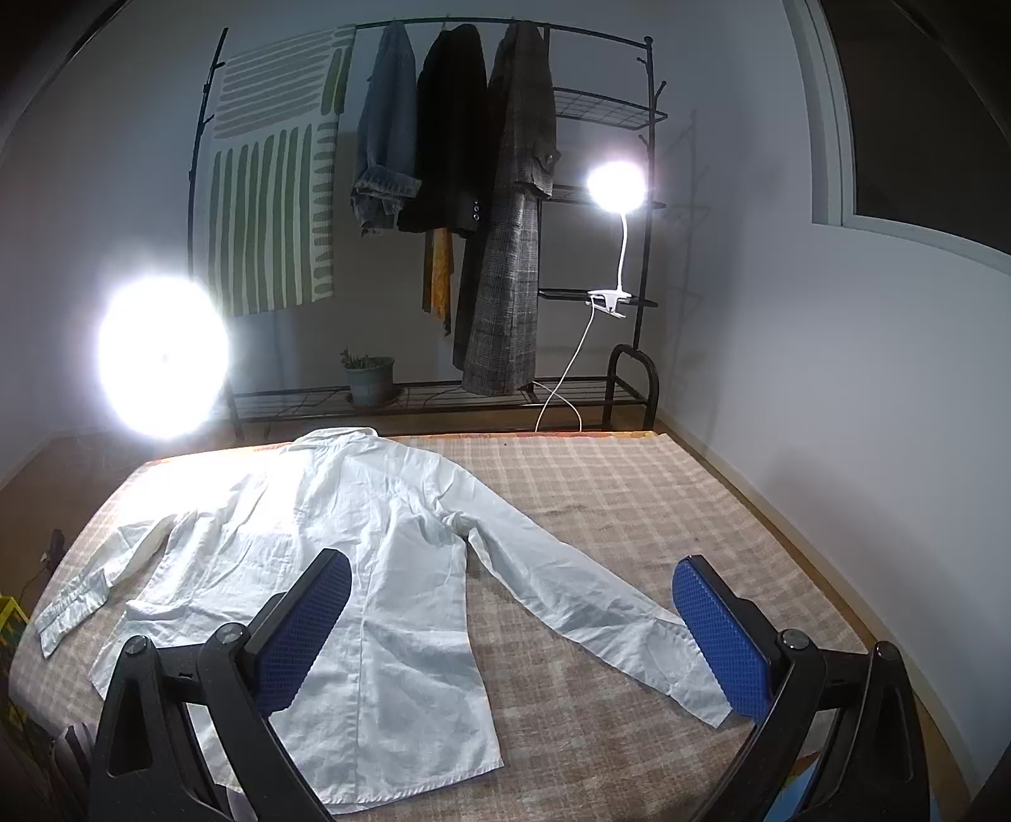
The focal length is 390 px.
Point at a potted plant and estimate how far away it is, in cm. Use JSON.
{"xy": [370, 375], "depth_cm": 104.1}
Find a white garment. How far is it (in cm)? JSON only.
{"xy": [387, 717], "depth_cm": 24.9}
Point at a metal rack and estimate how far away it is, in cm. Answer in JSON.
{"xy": [409, 395], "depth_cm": 117.0}
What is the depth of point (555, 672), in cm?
30.3
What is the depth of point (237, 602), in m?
0.328
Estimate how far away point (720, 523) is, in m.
0.501
